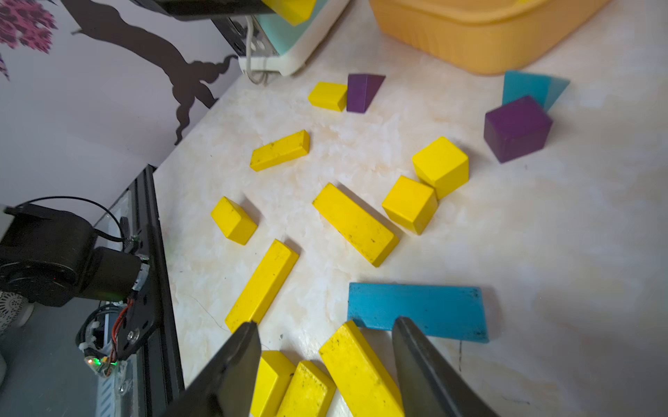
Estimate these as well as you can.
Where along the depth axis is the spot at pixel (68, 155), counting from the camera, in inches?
Depth: 19.1 inches.

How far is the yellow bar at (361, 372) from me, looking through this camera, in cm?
Around 15.2 centimeters.

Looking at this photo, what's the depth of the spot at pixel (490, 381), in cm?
Roughly 14.0 centimeters from the viewpoint.

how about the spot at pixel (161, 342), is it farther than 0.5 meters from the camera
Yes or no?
No.

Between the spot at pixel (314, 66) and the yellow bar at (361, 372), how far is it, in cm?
Roughly 39.7 centimeters.

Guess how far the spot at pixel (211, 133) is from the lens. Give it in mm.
Estimated at 473 millimeters.

